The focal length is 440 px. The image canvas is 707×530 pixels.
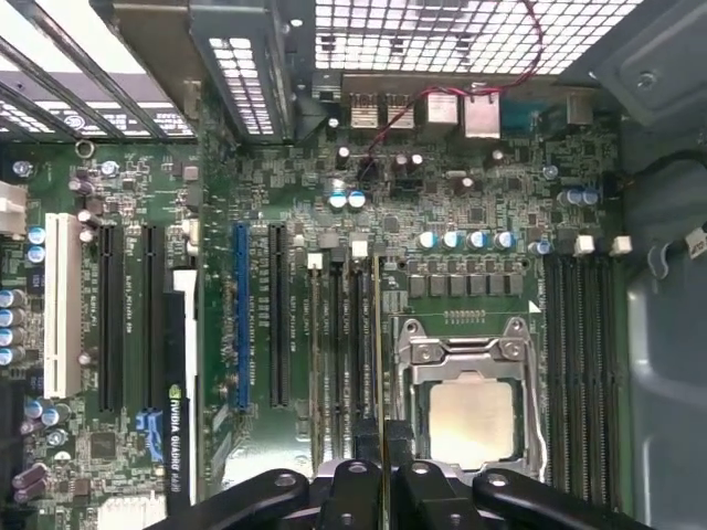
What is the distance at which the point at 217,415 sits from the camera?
16.6cm

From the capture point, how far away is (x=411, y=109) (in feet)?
0.706

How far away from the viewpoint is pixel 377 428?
0.144 m

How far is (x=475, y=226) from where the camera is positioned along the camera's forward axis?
23.1 cm

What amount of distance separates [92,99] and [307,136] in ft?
0.320

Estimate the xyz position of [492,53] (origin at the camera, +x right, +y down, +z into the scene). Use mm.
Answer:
(58, -90, 180)

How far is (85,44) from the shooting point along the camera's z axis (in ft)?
0.441

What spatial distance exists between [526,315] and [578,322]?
2.8 cm

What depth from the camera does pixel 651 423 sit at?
22.3 cm

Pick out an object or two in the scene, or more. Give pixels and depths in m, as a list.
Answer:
- black slot rails (336, 354): 0.221 m

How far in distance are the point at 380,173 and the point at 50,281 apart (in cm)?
16.6

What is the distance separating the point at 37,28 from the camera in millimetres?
126

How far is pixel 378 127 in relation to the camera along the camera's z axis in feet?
0.709

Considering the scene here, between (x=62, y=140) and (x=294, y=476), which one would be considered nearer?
(x=294, y=476)

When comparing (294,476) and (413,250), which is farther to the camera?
(413,250)

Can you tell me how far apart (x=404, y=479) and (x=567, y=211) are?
18.6cm

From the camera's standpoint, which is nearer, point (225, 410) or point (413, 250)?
point (225, 410)

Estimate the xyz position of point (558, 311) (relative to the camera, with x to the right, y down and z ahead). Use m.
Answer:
(0.109, 0.021, 0.230)
